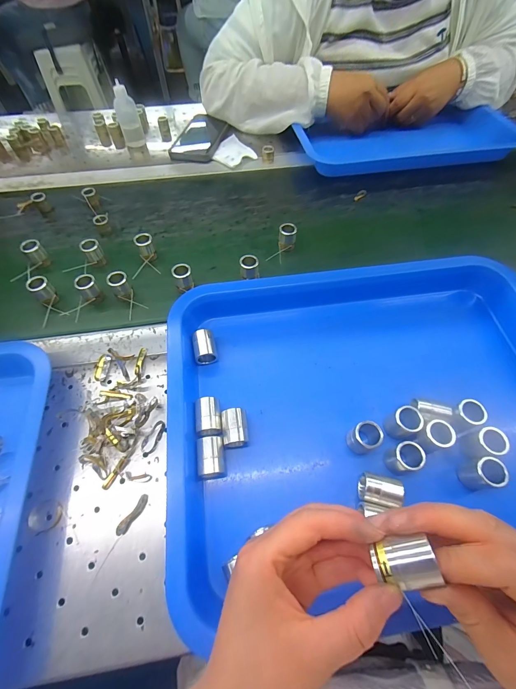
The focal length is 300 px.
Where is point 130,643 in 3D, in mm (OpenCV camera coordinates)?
(-93, 218, 221)

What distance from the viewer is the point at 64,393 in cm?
31.3

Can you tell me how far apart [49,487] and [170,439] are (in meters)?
0.126

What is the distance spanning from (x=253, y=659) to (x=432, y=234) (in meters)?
0.519

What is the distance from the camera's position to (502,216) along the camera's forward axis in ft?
1.596

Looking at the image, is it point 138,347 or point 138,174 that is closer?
point 138,347

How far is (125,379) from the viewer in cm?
32.3

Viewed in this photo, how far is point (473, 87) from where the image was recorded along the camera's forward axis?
1.925ft

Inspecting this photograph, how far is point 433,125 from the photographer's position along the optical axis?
1.989 ft

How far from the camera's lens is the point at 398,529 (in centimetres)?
16.3

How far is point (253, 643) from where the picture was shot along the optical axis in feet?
0.474

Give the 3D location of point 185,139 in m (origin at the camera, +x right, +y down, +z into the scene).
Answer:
(-0.154, -0.435, 0.645)

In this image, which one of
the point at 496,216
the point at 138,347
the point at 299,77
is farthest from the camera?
the point at 299,77

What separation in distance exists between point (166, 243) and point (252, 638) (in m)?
0.432

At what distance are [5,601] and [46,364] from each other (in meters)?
0.188

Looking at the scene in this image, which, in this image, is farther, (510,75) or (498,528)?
(510,75)

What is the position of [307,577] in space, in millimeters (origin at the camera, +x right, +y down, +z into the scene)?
(30, 142, 186)

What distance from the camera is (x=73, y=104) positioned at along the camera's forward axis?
6.849 ft

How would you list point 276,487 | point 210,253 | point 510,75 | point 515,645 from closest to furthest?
point 515,645 → point 276,487 → point 210,253 → point 510,75

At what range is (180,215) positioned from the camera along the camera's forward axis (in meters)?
0.476

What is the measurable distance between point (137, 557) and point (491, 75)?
36.66 inches

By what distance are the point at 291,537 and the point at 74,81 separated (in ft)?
8.748
